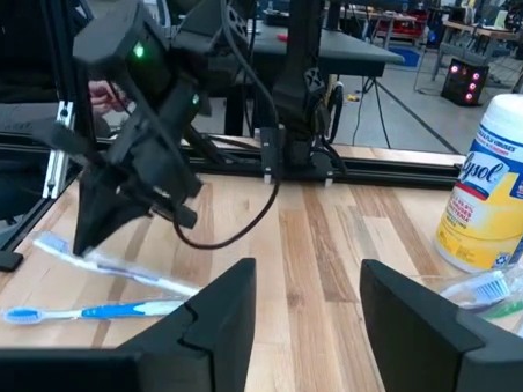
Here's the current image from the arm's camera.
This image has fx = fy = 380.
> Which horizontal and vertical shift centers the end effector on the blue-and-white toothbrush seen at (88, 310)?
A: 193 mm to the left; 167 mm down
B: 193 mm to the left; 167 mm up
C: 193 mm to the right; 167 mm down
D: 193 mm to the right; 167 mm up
A: 193 mm to the left; 167 mm down
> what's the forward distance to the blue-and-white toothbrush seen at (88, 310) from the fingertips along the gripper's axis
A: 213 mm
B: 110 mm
A: 213 mm
